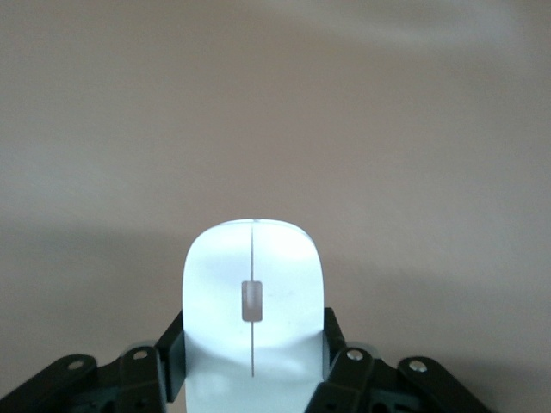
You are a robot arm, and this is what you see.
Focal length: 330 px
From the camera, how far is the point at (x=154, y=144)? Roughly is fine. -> 0.33 meters
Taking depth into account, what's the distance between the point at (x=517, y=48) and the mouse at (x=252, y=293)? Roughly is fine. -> 0.41 meters
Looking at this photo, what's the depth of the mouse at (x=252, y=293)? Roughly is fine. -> 0.13 meters
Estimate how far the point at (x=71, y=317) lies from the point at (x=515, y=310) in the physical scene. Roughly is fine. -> 0.44 meters
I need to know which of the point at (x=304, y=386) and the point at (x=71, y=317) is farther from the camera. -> The point at (x=71, y=317)
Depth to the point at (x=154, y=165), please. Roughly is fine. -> 0.33 meters
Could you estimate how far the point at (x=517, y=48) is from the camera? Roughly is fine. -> 0.36 meters
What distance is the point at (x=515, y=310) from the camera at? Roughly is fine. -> 0.34 meters
